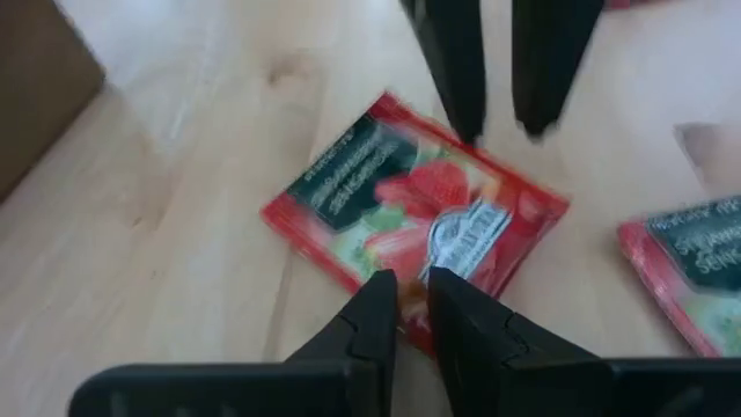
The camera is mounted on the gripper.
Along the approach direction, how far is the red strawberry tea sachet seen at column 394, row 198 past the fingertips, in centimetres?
1.2
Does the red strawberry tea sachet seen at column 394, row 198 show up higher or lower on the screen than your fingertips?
higher
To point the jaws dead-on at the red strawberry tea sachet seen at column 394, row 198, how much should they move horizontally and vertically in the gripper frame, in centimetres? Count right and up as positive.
-0.4, 2.0
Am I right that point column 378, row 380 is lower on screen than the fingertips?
yes
